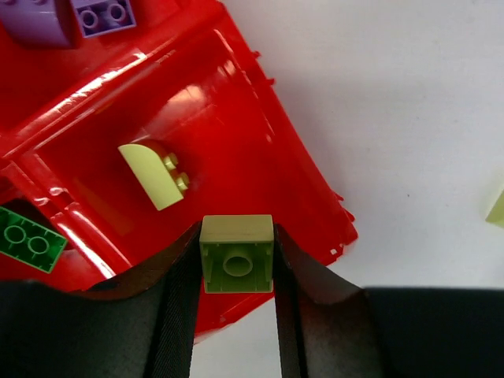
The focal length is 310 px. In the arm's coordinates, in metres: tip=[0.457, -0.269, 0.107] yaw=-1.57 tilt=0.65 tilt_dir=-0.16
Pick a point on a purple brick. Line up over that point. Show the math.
Purple brick: pixel (100, 17)
Spot straight below the gripper: (238, 227)
Error right in the image ~ -0.077 m
Error up in the image ~ 0.108 m
Image right, in the arm's axes = (cos(yaw), sin(yaw)) = (cos(-1.57), sin(-1.57)) = (0.001, -1.000)
Image up, in the arm's axes = (-sin(yaw), cos(yaw)) = (1.000, 0.001)
Move = error right * image right + error up * image up = -0.077 * (0.001, -1.000) + 0.108 * (1.000, 0.001) = (0.108, 0.077) m
Goal = tip + move = (0.457, -0.269) + (0.108, 0.077) = (0.565, -0.192) m
Length of the move = sqrt(0.108**2 + 0.077**2) = 0.133 m
Lined up to begin with (within 0.02 m)? 0.133 >= 0.02, so no
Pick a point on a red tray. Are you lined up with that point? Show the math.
Red tray: pixel (65, 163)
Spot straight below the gripper: (238, 227)
Error right in the image ~ -0.087 m
Error up in the image ~ 0.029 m
Image right, in the arm's axes = (cos(yaw), sin(yaw)) = (cos(-1.57), sin(-1.57)) = (0.001, -1.000)
Image up, in the arm's axes = (-sin(yaw), cos(yaw)) = (1.000, 0.001)
Move = error right * image right + error up * image up = -0.087 * (0.001, -1.000) + 0.029 * (1.000, 0.001) = (0.029, 0.087) m
Goal = tip + move = (0.457, -0.269) + (0.029, 0.087) = (0.486, -0.182) m
Length of the move = sqrt(0.029**2 + 0.087**2) = 0.092 m
Lined up (within 0.02 m)? 0.092 >= 0.02, so no
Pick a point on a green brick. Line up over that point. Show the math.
Green brick: pixel (27, 242)
Spot straight below the gripper: (238, 227)
Error right in the image ~ -0.142 m
Error up in the image ~ -0.033 m
Image right, in the arm's axes = (cos(yaw), sin(yaw)) = (cos(-1.57), sin(-1.57)) = (0.001, -1.000)
Image up, in the arm's axes = (-sin(yaw), cos(yaw)) = (1.000, 0.001)
Move = error right * image right + error up * image up = -0.142 * (0.001, -1.000) + (-0.033) * (1.000, 0.001) = (-0.033, 0.142) m
Goal = tip + move = (0.457, -0.269) + (-0.033, 0.142) = (0.424, -0.127) m
Length of the move = sqrt((-0.033)**2 + 0.142**2) = 0.146 m
Lined up to begin with (within 0.02 m)? 0.146 >= 0.02, so no
